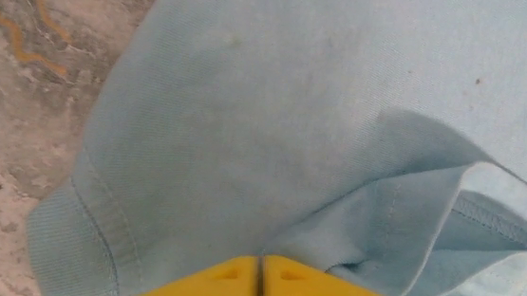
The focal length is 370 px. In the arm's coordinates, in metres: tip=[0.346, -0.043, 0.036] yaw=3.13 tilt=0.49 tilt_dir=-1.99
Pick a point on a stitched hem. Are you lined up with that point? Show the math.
Stitched hem: at (88, 223)
Where the gripper would land: (244, 251)
Error right in the image ~ -0.044 m
Error up in the image ~ 0.011 m
Image right, in the arm's axes = (cos(yaw), sin(yaw)) = (cos(3.13), sin(3.13)) = (-1.000, 0.012)
Image up, in the arm's axes = (-sin(yaw), cos(yaw)) = (-0.012, -1.000)
Move = error right * image right + error up * image up = -0.044 * (-1.000, 0.012) + 0.011 * (-0.012, -1.000) = (0.044, -0.012) m
Goal = tip + move = (0.346, -0.043) + (0.044, -0.012) = (0.390, -0.055) m
Length of the move = sqrt(0.044**2 + (-0.012)**2) = 0.046 m
Lined up (within 0.02 m)? 0.046 >= 0.02, so no
